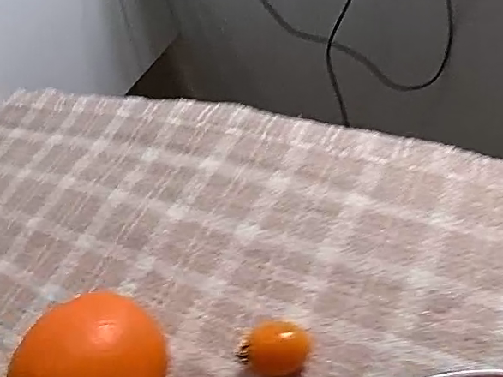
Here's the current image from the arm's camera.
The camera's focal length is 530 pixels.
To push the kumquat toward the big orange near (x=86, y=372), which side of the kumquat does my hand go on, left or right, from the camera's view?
Right

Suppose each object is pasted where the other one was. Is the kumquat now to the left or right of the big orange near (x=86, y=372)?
Left

